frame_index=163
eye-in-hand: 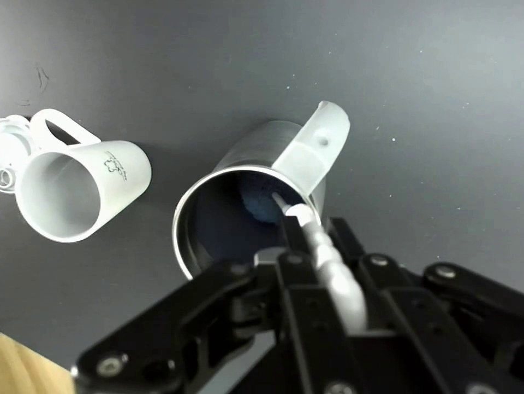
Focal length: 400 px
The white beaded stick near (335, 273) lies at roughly 12.7 centimetres from the camera.
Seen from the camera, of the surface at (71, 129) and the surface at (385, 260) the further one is the surface at (71, 129).
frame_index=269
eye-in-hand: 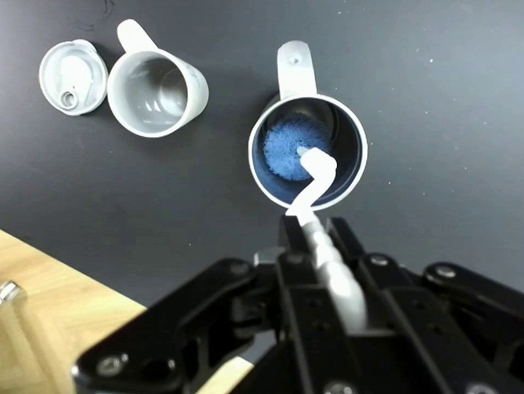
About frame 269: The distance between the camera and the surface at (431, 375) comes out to 7.8 centimetres.
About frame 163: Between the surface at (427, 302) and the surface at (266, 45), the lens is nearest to the surface at (427, 302).
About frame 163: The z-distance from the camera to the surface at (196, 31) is 41.6 centimetres.
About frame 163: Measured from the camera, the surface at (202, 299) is 10.4 centimetres away.
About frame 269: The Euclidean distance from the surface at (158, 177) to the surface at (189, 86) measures 19.3 centimetres.
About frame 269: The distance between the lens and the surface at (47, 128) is 53.5 centimetres.
